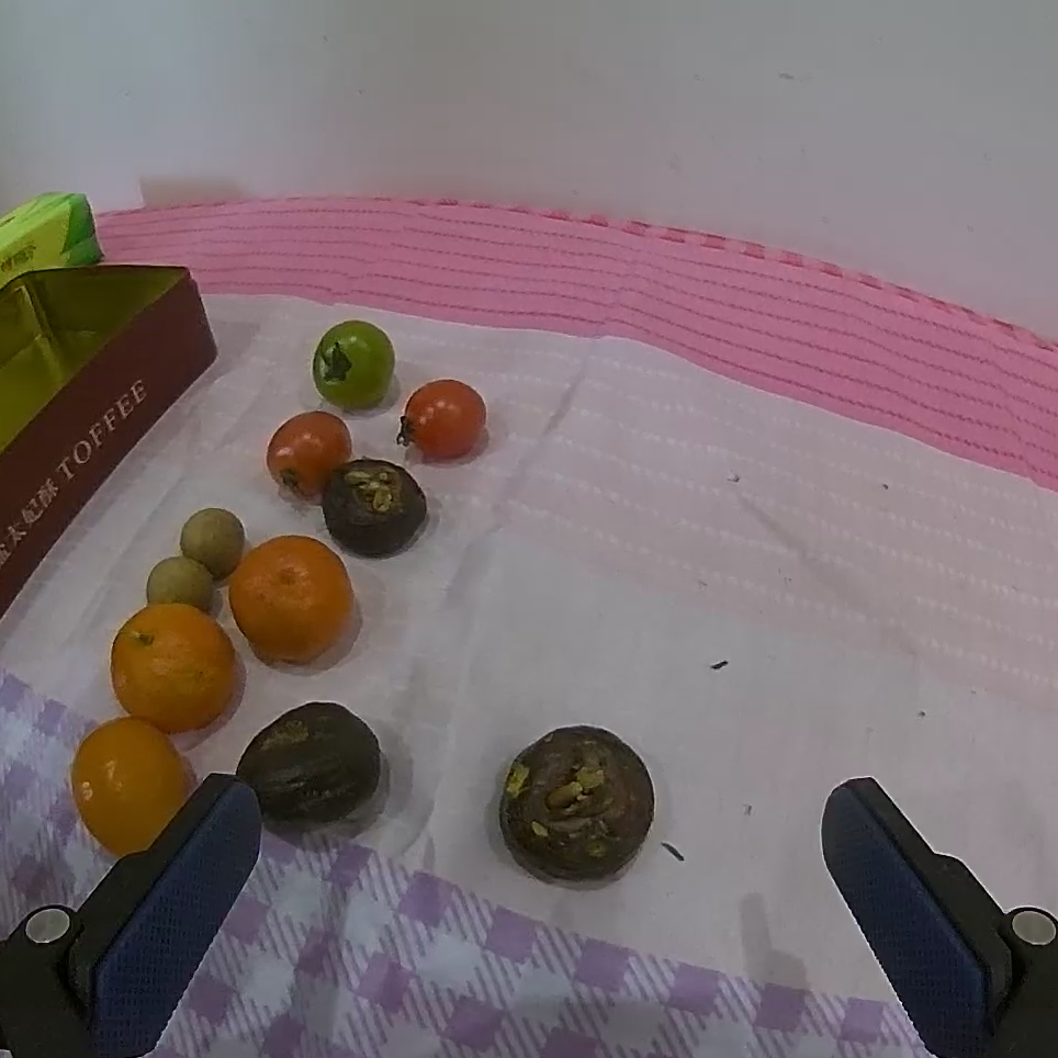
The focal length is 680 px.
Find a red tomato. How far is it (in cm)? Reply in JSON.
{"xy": [441, 417], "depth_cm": 24.9}
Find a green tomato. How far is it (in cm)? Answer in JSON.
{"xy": [350, 363], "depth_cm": 26.1}
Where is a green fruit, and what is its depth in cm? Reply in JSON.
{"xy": [210, 541], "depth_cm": 21.5}
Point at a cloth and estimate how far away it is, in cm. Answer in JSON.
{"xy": [789, 521], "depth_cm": 25.0}
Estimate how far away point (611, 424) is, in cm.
27.5
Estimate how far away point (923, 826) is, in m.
0.180
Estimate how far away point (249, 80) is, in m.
0.364
